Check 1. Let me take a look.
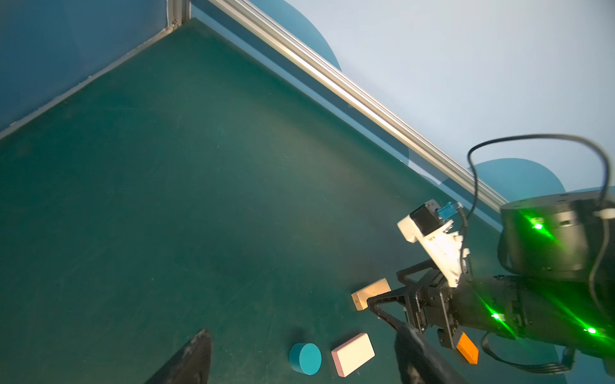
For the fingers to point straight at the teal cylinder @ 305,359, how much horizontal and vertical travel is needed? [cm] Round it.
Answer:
0 right / 17 down
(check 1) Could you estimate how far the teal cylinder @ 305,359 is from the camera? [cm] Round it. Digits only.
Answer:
25
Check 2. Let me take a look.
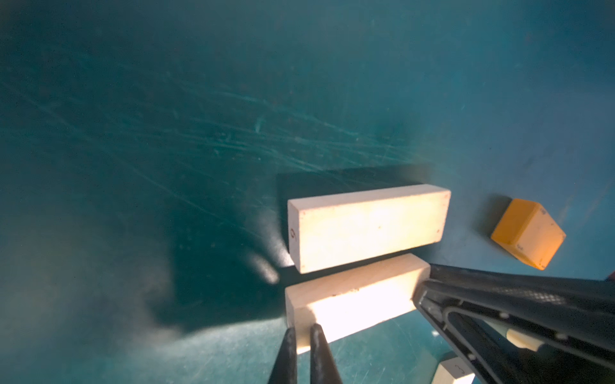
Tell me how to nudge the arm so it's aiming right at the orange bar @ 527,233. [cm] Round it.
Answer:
14 right / 1 up
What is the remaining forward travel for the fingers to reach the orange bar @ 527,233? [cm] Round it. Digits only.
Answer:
5
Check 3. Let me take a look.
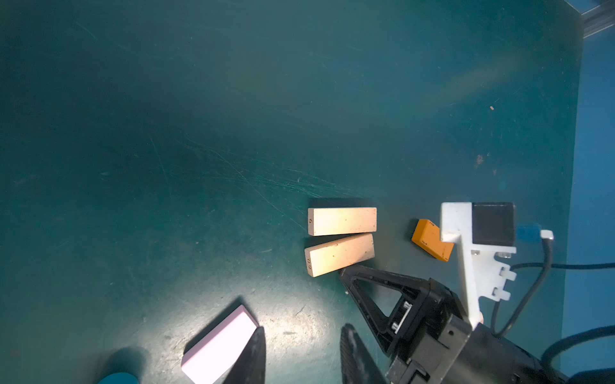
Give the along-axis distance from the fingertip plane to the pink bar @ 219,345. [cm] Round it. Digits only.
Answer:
5
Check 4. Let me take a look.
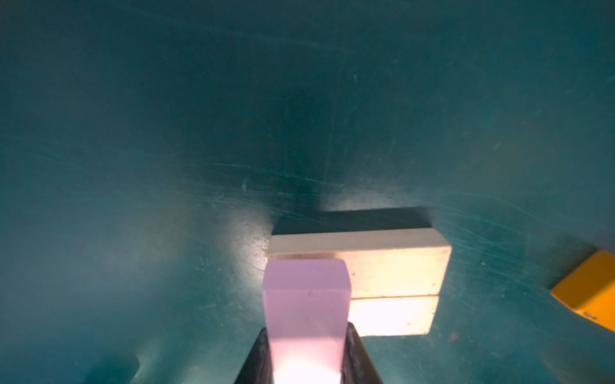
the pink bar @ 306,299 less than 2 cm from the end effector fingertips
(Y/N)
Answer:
N
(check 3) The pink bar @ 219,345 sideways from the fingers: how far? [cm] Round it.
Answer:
7 left
